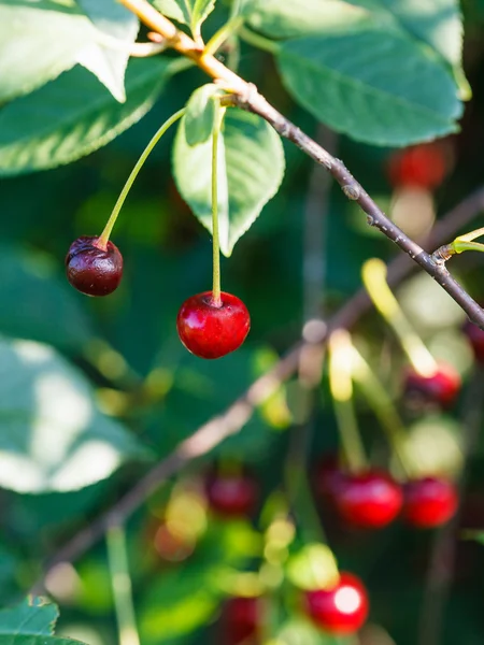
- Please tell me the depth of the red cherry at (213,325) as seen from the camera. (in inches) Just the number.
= 11.5
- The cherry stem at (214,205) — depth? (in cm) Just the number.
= 27.5
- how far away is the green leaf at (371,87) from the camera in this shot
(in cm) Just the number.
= 35.1
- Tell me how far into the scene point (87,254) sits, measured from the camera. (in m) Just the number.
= 0.289
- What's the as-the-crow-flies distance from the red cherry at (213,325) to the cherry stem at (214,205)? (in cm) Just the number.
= 3.1
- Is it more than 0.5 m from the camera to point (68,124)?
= No
